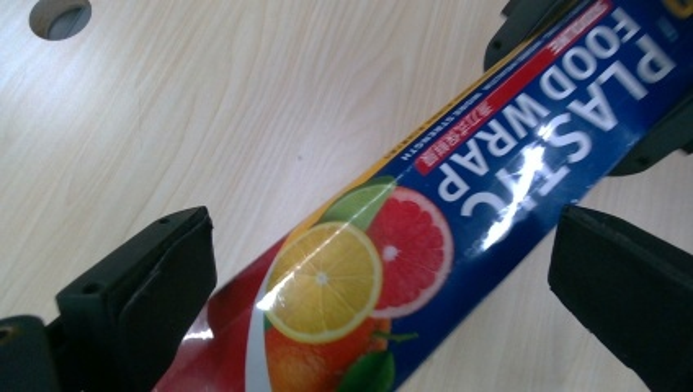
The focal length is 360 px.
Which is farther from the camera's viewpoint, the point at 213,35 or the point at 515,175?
the point at 213,35

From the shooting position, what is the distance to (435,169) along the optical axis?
100mm

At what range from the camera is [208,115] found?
10.61 inches

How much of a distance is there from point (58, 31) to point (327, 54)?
0.728ft

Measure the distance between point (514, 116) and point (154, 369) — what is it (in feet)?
0.36

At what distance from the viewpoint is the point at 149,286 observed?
0.06 m

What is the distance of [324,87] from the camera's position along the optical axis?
0.28m

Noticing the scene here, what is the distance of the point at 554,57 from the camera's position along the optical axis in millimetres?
108

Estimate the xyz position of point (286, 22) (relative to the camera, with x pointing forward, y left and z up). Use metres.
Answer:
(0.293, 0.050, 0.145)

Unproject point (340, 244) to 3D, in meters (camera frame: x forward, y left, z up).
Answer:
(0.096, 0.002, -0.013)

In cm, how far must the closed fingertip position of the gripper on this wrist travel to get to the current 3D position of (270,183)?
15.7

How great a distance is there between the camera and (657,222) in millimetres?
252

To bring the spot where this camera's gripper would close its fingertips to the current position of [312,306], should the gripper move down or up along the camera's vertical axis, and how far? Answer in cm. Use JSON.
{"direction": "down", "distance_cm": 2.2}

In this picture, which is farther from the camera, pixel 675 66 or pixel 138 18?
pixel 138 18

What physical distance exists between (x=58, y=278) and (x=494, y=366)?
29.3 cm

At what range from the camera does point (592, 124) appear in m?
0.11

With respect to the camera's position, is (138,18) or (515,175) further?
(138,18)

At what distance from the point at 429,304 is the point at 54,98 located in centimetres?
32.1

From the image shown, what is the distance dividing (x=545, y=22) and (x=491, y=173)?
58 millimetres

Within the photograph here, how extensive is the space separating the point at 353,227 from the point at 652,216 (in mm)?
269

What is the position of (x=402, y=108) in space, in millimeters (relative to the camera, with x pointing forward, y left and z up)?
(274, -43, 68)

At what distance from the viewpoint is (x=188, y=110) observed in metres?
0.27

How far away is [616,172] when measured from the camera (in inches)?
4.53

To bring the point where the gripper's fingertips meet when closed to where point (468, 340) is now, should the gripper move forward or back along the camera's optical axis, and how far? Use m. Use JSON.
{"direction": "forward", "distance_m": 0.116}

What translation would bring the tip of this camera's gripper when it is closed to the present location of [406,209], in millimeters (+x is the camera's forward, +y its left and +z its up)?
(-15, -7, 4)

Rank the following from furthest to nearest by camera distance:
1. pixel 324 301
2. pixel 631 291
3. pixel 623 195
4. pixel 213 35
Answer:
pixel 213 35
pixel 623 195
pixel 324 301
pixel 631 291

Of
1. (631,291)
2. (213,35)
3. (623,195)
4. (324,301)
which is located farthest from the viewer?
(213,35)
